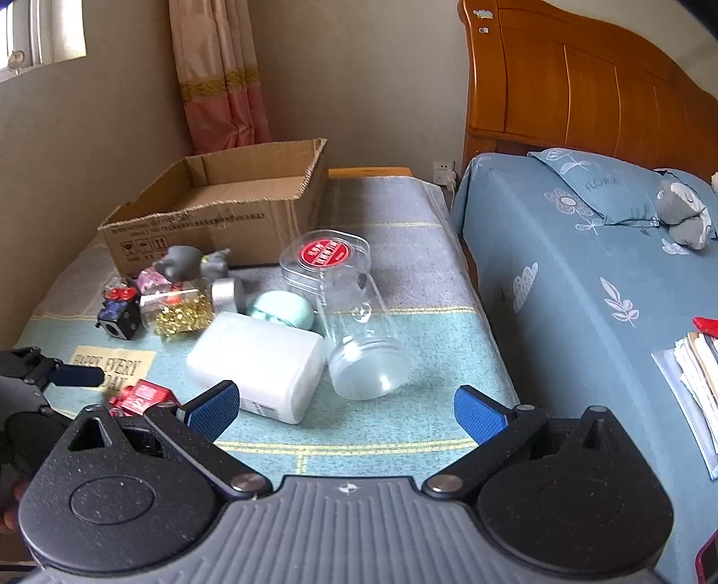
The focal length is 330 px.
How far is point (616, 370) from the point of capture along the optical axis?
355 mm

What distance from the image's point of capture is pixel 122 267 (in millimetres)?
343

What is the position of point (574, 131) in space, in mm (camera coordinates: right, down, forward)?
(798, -623, 848)

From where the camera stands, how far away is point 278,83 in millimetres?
984

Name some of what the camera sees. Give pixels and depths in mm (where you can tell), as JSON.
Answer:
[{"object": "clear jar", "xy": [355, 333]}, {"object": "white plastic bottle", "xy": [260, 366], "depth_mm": 205}]

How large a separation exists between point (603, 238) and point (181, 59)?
1.153m

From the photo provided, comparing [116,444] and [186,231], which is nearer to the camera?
[116,444]

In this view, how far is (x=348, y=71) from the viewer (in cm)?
95.9

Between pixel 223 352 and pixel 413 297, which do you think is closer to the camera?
pixel 223 352

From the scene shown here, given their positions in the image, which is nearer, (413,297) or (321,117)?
(413,297)

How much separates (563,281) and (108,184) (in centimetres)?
92.6

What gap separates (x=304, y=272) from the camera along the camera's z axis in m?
0.280

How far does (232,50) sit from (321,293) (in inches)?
32.28

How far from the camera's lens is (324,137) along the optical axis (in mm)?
1132

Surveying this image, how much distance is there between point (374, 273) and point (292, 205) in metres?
0.106

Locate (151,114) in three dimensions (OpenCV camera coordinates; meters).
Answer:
(-0.511, -0.507, 0.652)

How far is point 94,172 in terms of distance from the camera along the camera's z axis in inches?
19.50

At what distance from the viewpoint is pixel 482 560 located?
0.036 m
